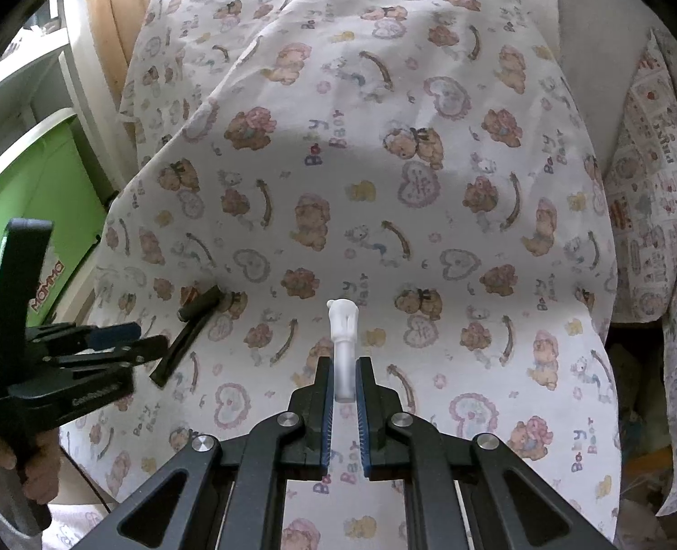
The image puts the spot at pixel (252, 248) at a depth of nine inches.
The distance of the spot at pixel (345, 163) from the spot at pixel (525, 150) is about five inches.
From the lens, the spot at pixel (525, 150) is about six inches away.
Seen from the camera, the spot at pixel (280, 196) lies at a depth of seven inches.
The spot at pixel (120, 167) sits fifteen inches from the camera.
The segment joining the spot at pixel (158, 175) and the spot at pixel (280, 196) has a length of four inches.
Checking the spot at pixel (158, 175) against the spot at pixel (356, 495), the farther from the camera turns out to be the spot at pixel (158, 175).
